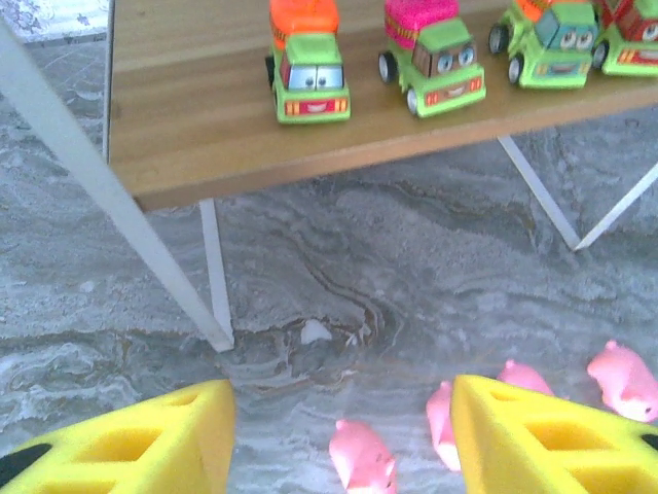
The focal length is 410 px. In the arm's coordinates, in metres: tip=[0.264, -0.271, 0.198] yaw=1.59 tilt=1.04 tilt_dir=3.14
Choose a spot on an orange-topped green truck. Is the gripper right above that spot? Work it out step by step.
Orange-topped green truck: at (309, 87)
Spot straight below the gripper: (329, 471)
Gap right in the image ≈ -0.011 m
Gap up in the image ≈ 0.111 m
Image right, in the arm's axes = (cos(yaw), sin(yaw)) = (cos(1.59), sin(1.59)) = (-0.019, 1.000)
Image up, in the arm's axes = (-sin(yaw), cos(yaw)) = (-1.000, -0.019)
Move = gap right * image right + gap up * image up = -0.011 * (-0.019, 1.000) + 0.111 * (-1.000, -0.019) = (-0.111, -0.013) m
Target = tip + move = (0.264, -0.271) + (-0.111, -0.013) = (0.153, -0.284) m
Length of the move = sqrt((-0.111)^2 + (-0.013)^2) = 0.112 m
Lined up (within 0.02 m)? 0.112 >= 0.02, so no
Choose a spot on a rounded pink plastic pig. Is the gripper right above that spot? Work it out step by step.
Rounded pink plastic pig: at (364, 463)
Spot straight below the gripper: (329, 471)
Gap right in the image ≈ 0.019 m
Gap up in the image ≈ 0.002 m
Image right, in the arm's axes = (cos(yaw), sin(yaw)) = (cos(1.59), sin(1.59)) = (-0.019, 1.000)
Image up, in the arm's axes = (-sin(yaw), cos(yaw)) = (-1.000, -0.019)
Move = gap right * image right + gap up * image up = 0.019 * (-0.019, 1.000) + 0.002 * (-1.000, -0.019) = (-0.002, 0.019) m
Target = tip + move = (0.264, -0.271) + (-0.002, 0.019) = (0.262, -0.252) m
Length of the move = sqrt((-0.002)^2 + 0.019^2) = 0.019 m
Lined up (within 0.02 m)? 0.019 < 0.02, so yes
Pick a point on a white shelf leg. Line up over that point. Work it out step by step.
White shelf leg: at (26, 87)
Spot straight below the gripper: (329, 471)
Gap right in the image ≈ -0.082 m
Gap up in the image ≈ 0.070 m
Image right, in the arm's axes = (cos(yaw), sin(yaw)) = (cos(1.59), sin(1.59)) = (-0.019, 1.000)
Image up, in the arm's axes = (-sin(yaw), cos(yaw)) = (-1.000, -0.019)
Move = gap right * image right + gap up * image up = -0.082 * (-0.019, 1.000) + 0.070 * (-1.000, -0.019) = (-0.068, -0.083) m
Target = tip + move = (0.264, -0.271) + (-0.068, -0.083) = (0.196, -0.354) m
Length of the move = sqrt((-0.068)^2 + (-0.083)^2) = 0.107 m
Lined up to begin with (within 0.02 m)? 0.107 >= 0.02, so no
